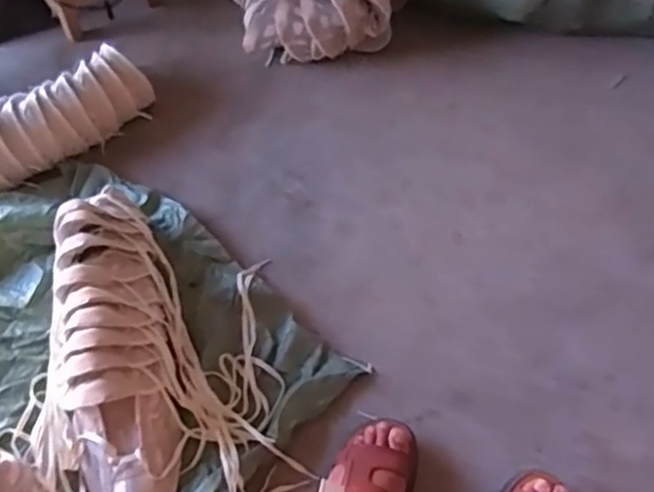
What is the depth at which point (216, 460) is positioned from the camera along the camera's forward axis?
0.917 meters

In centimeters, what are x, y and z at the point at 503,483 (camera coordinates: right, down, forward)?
(24.0, 32.9, 95.0)

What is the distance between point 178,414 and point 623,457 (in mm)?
628

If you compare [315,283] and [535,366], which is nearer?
[535,366]

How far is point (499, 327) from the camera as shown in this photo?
1093 millimetres

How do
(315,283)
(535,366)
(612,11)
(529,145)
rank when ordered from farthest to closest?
(612,11) → (529,145) → (315,283) → (535,366)

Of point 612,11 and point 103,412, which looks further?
point 612,11

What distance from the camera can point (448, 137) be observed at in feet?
4.428

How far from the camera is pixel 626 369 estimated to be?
1.093m

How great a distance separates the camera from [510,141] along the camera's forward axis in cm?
134.1

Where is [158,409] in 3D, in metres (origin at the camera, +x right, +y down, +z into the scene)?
(-0.250, 0.242, 0.944)

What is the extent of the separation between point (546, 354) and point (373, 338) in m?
0.271

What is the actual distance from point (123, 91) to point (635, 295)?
1.047 meters

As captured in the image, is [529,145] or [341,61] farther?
[341,61]

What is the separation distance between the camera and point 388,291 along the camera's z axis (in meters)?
1.125

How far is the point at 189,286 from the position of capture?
3.722 ft

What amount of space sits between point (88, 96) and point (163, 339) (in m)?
0.591

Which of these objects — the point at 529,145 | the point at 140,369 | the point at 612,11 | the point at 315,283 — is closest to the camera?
the point at 140,369

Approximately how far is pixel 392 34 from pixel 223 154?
20.23 inches

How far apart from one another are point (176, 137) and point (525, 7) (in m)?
0.827

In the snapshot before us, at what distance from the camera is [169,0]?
1697 millimetres

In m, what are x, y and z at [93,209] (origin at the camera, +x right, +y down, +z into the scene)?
(-0.380, -0.058, 1.016)

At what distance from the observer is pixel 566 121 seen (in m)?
1.396
